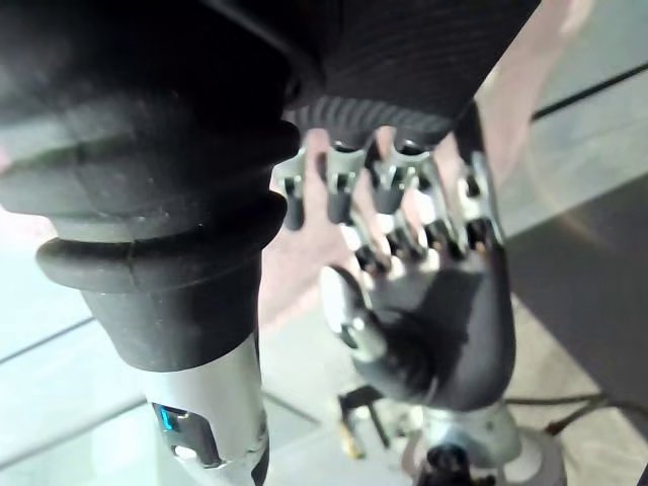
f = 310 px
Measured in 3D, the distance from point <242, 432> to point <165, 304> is 0.064 m.
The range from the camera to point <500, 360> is 0.183 m.
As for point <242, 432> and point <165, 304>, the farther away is point <242, 432>.
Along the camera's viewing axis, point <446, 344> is 0.194 m out.
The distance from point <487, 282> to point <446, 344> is 0.046 m.
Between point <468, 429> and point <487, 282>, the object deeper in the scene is point <468, 429>.
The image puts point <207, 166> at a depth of 0.046 m.
